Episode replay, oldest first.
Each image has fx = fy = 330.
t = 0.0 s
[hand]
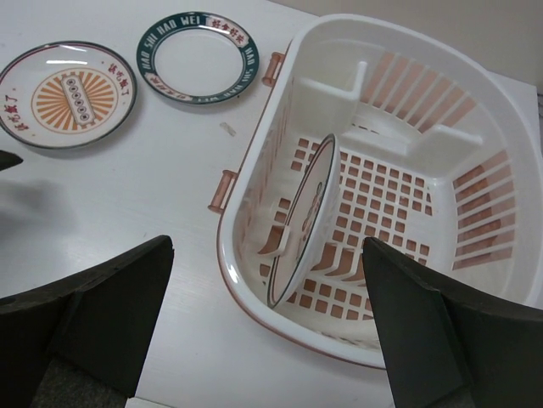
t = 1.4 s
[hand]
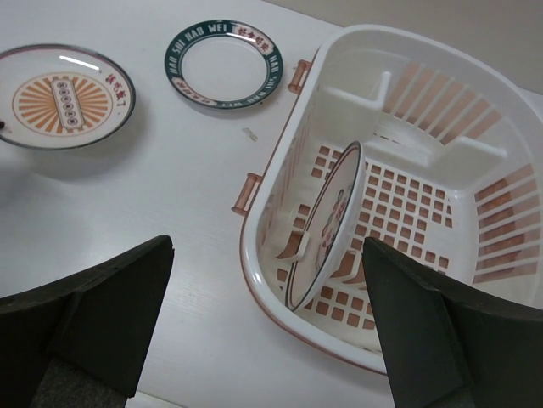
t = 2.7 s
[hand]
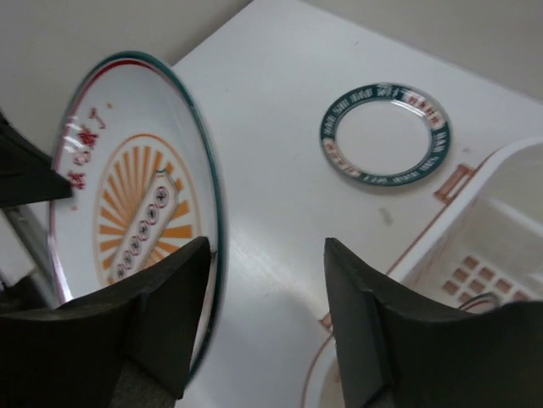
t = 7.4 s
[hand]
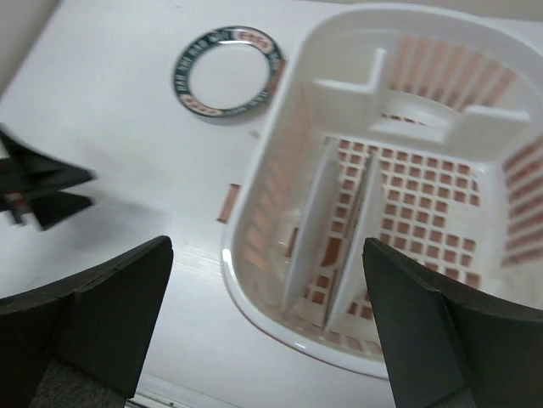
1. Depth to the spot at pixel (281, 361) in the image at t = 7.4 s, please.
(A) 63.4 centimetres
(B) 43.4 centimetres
B
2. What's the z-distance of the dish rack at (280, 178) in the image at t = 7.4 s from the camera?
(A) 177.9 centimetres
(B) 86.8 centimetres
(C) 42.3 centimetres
C
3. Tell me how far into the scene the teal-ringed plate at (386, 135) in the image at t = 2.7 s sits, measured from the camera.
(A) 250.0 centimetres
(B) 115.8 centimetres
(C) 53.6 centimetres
C
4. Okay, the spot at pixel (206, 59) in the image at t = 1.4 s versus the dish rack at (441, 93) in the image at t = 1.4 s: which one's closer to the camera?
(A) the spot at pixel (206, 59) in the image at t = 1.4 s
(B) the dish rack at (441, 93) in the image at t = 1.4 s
B
